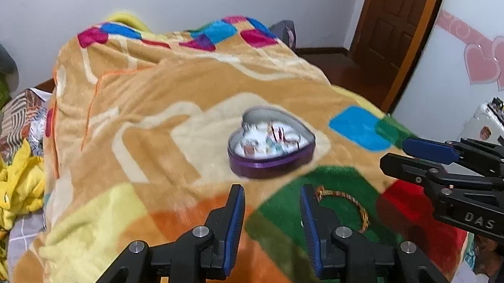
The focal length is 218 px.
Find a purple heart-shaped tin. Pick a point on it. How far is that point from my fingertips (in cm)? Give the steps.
Where the fingertips would meet: at (272, 192), depth ≈ 13.1 cm
Purple heart-shaped tin: at (268, 168), depth ≈ 23.3 cm
Forward = object depth - fingertip depth = 23.3 - 13.1 = 10.2 cm
Right of the fingertips ≈ -0.5 cm
Down from the fingertips ≈ 0.0 cm
Total distance = √(forward² + right² + down²) = √(10.2² + (-0.5)² + 0.0²) = 10.2 cm
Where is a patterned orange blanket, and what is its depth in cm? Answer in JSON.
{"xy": [138, 106], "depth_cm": 29.1}
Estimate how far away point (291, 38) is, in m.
1.43
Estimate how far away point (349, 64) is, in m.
2.03
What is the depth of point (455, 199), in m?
0.08
